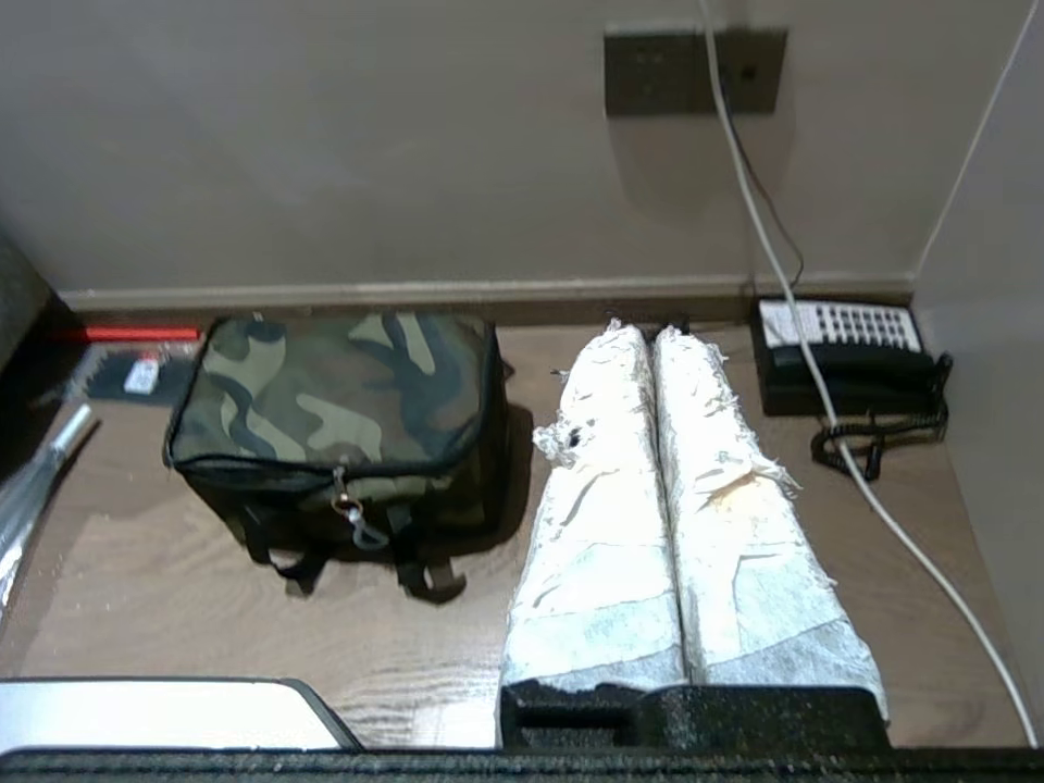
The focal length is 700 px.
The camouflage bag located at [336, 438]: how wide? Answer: Approximately 33.7 cm
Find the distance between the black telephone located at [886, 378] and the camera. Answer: Approximately 83.6 cm
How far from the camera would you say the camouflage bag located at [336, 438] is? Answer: Approximately 68.7 cm
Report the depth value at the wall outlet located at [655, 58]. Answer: Approximately 68.3 cm
